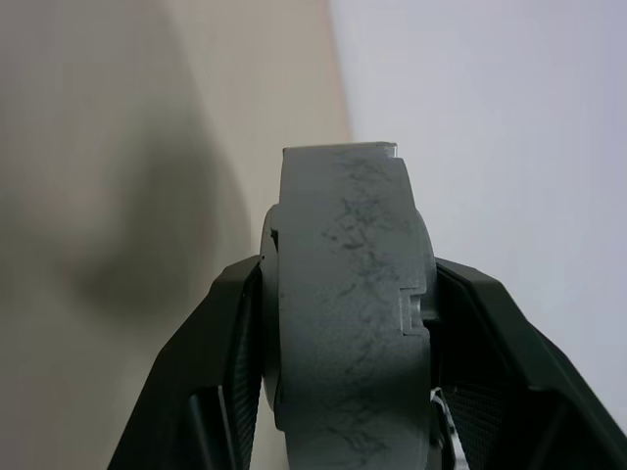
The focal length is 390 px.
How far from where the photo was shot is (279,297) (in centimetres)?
7.3

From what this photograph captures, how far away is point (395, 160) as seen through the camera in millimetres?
92

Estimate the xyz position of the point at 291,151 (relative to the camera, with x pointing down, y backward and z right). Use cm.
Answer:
(-2.2, -9.8, -0.6)

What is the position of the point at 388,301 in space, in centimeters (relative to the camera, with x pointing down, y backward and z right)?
(1.2, -7.1, 1.4)

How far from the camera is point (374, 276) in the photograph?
0.073m

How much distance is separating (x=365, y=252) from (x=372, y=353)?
1.9 centimetres

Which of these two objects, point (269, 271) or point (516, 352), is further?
point (269, 271)

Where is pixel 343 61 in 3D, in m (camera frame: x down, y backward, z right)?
(-0.255, -0.558, 0.043)

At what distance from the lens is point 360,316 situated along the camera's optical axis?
71 mm

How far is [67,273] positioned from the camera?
3.47 inches

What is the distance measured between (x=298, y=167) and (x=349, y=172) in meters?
0.012

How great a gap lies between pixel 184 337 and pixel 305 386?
2.3 cm

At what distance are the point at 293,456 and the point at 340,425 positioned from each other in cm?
1.2

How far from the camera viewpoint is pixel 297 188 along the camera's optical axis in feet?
0.288

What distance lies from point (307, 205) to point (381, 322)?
3.0cm

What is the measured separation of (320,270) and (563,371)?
0.142 ft

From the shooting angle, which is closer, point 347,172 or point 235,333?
point 235,333

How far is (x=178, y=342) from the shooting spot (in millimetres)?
65

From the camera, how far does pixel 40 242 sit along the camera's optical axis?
0.084m

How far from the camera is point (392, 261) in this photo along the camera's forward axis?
0.245 ft

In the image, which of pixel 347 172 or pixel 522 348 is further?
pixel 347 172
